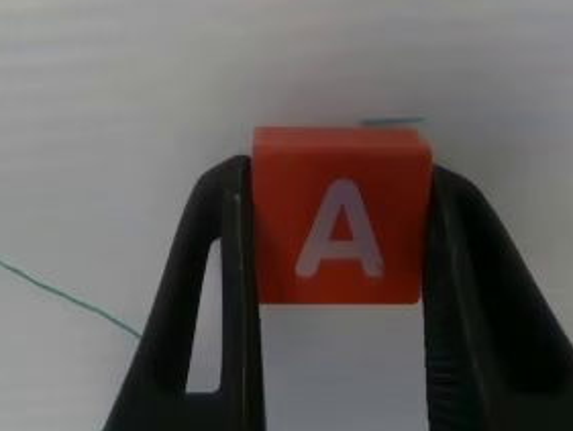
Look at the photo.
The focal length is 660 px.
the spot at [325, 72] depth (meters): 0.119
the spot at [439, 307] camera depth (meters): 0.100
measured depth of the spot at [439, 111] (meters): 0.123
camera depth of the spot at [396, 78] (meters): 0.120
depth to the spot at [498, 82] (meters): 0.122
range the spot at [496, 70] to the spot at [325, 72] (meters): 0.031
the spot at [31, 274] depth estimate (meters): 0.129
